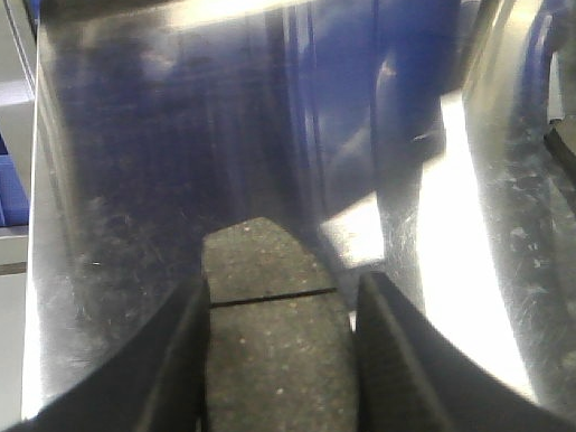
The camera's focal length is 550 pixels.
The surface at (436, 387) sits 3 inches from the camera.
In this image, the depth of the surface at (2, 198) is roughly 31 inches.
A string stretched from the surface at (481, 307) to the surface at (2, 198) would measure 27 inches.
